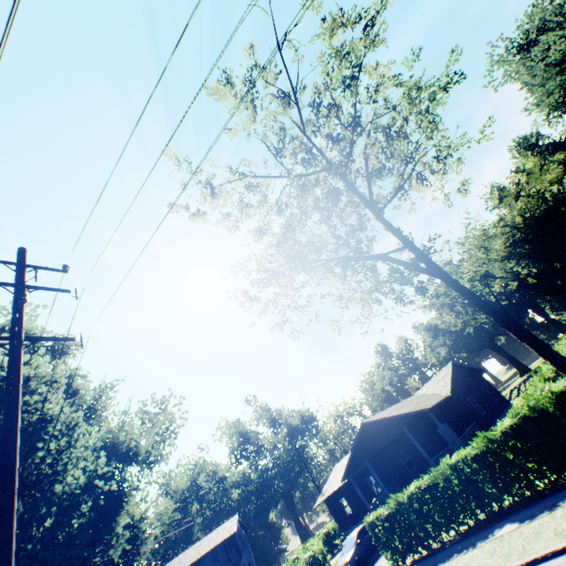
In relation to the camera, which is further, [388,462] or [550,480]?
[388,462]

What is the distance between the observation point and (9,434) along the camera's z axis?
446 cm

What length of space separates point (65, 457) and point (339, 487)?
91.1 feet

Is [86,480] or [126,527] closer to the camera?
[86,480]

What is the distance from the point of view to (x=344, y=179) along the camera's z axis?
53.1 feet

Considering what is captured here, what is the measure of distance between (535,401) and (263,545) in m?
93.9

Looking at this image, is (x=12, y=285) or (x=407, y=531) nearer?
(x=12, y=285)

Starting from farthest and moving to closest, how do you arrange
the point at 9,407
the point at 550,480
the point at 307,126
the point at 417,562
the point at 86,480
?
the point at 307,126 → the point at 86,480 → the point at 417,562 → the point at 550,480 → the point at 9,407

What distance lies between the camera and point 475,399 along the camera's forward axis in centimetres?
2561

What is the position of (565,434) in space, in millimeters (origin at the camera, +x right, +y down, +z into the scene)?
(9415, 5054, 9430)

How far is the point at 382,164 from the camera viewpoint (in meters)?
16.0

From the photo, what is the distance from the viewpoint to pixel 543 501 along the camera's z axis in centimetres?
926

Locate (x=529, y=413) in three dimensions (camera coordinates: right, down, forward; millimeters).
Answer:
(8601, 4555, 9883)

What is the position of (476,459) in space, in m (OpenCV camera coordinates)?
(7.85, 7.17, 11.50)

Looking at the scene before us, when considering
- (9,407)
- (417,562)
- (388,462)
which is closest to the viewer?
(9,407)

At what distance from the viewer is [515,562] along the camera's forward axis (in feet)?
24.5

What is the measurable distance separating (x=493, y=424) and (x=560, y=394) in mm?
16985

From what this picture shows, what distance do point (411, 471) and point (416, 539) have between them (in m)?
15.8

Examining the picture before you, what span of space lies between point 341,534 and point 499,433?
3306cm

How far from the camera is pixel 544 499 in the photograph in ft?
30.7

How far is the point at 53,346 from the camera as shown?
890 inches

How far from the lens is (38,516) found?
528 inches

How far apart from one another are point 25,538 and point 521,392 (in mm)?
52824
